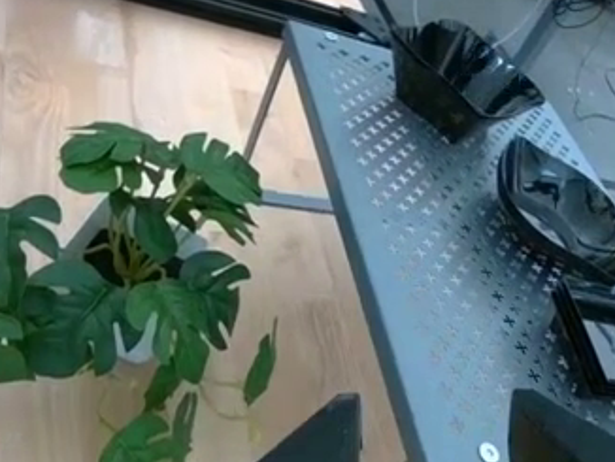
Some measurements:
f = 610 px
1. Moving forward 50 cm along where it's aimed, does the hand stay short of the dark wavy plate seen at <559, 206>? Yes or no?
No
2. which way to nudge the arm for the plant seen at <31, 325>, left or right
Looks like left.
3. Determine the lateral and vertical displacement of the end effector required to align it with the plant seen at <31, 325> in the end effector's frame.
Go 167 mm left and 48 mm down.
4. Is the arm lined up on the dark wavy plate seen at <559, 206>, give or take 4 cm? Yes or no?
No
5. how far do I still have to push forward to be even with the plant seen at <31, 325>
163 mm more.
